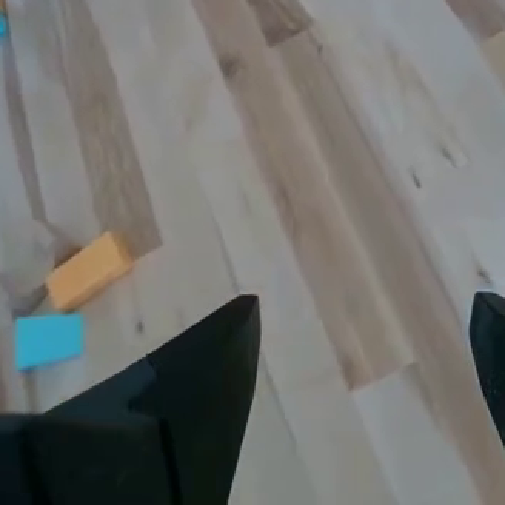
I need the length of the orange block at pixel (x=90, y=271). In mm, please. About 66 mm.
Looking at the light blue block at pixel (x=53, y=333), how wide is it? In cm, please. About 3.2 cm.
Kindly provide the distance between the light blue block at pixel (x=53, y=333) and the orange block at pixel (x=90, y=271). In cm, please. About 5.0 cm.
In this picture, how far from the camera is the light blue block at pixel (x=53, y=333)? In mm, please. About 350 mm.
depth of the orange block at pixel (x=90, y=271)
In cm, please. About 35.6 cm.
